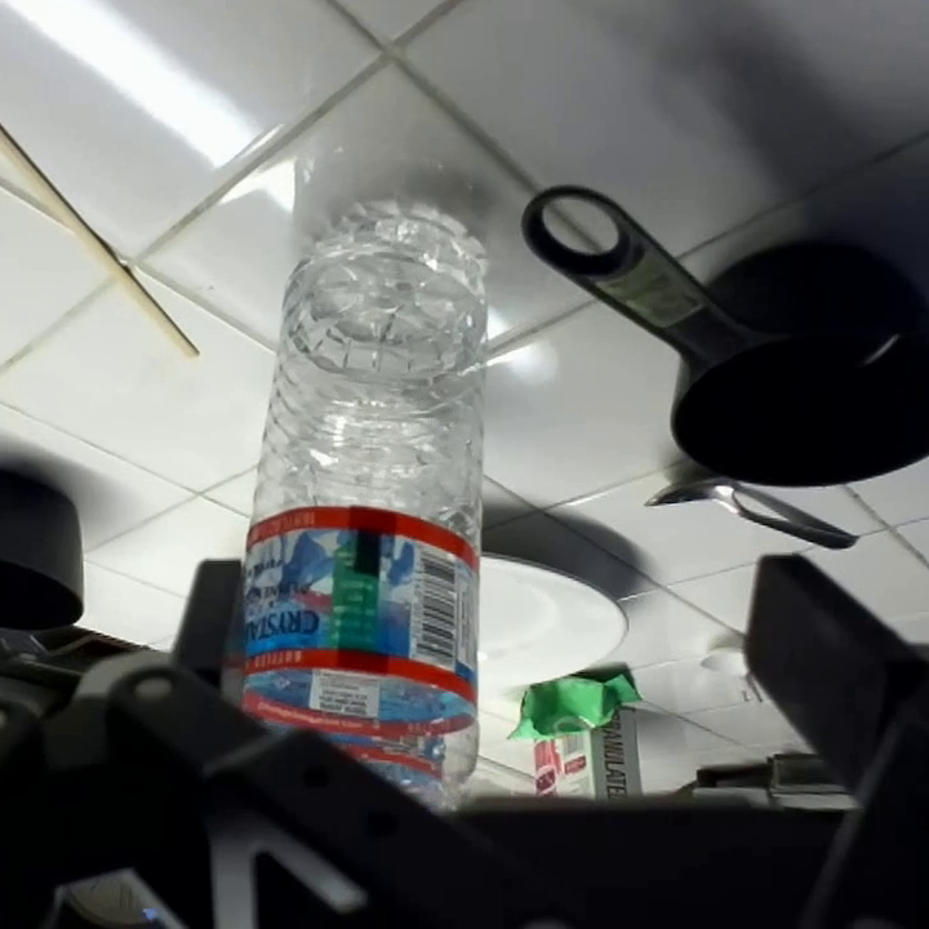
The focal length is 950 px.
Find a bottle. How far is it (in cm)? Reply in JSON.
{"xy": [360, 565], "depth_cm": 22.2}
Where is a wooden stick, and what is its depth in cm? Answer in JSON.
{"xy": [44, 191], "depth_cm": 27.7}
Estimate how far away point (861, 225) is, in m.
0.269
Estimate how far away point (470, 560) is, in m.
0.241
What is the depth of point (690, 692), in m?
0.630
